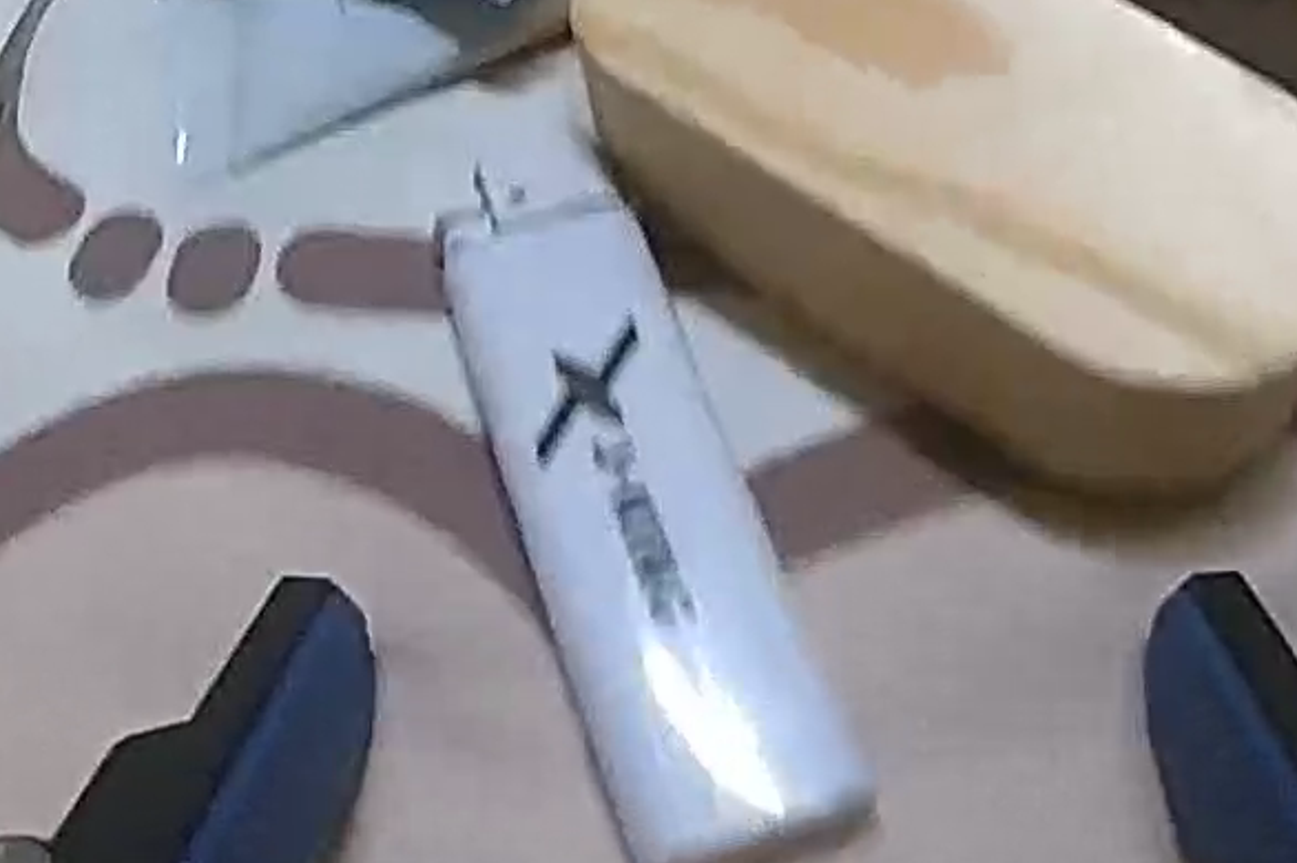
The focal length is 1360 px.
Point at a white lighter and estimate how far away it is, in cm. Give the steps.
Position in the image: (647, 536)
Edges: (529, 572), (749, 489)
Apparent span = √((749 − 529)² + (572 − 489)²) = 235 px
True span ≈ 2.1 cm
Depth = focal length × true span / apparent span = 1360 × 2.1 / 235 = 12.2 cm
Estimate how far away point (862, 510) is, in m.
0.125
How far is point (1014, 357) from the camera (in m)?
0.115
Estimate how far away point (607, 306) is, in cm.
13.0
